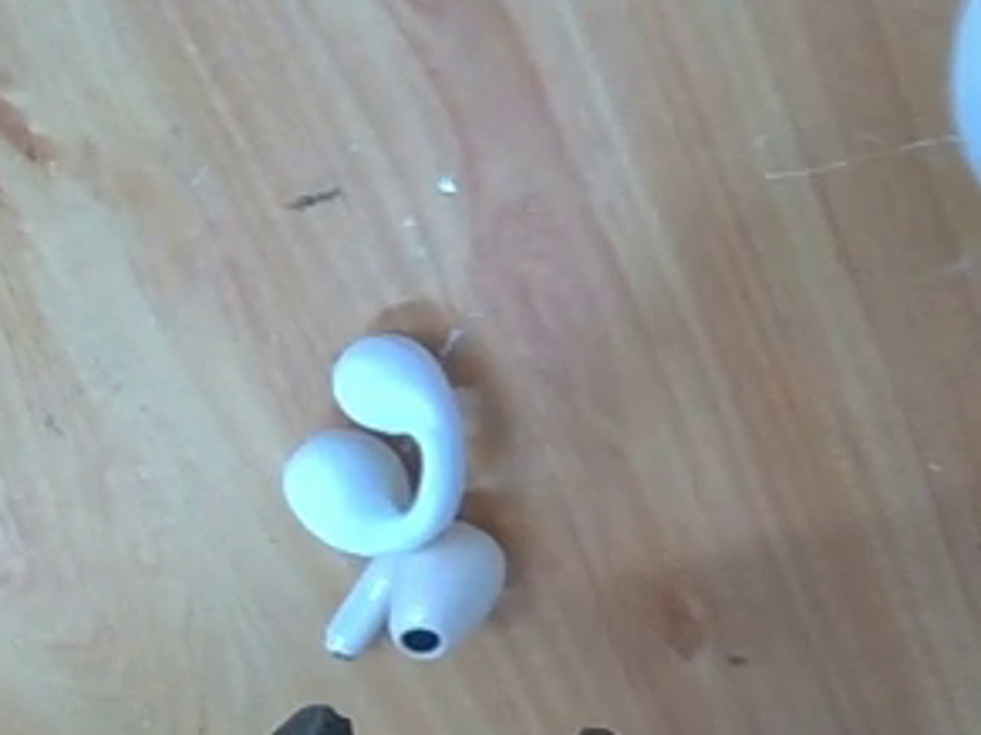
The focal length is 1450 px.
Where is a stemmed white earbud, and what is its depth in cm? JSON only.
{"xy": [429, 588], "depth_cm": 18.6}
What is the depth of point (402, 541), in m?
0.184
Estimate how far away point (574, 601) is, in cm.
19.4
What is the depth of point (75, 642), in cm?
22.3
